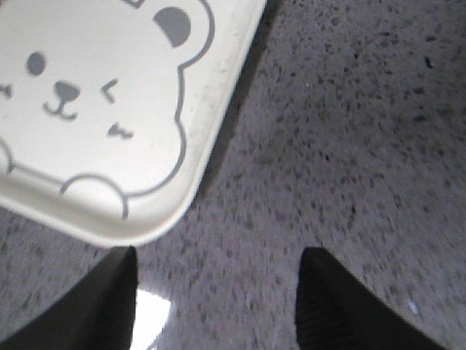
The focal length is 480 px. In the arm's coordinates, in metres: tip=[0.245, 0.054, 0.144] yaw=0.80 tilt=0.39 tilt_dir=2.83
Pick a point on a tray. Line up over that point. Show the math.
Tray: pixel (69, 97)
Where the gripper would land: (249, 231)
Error right in the picture ≈ -0.078 m
Error up in the picture ≈ 0.053 m
Picture right, in the arm's axes = (cos(yaw), sin(yaw)) = (cos(0.80), sin(0.80)) = (0.697, 0.717)
Picture up, in the arm's axes = (-sin(yaw), cos(yaw)) = (-0.717, 0.697)
Move = error right × picture right + error up × picture up = -0.078 × (0.697, 0.717) + 0.053 × (-0.717, 0.697) = (-0.092, -0.019) m
Goal = tip + move = (0.245, 0.054) + (-0.092, -0.019) = (0.153, 0.035) m
Distance to move = √((-0.092)² + (-0.019)²) = 0.094 m
Lined up to begin with (within 0.02 m)? 0.094 ≥ 0.02, so no
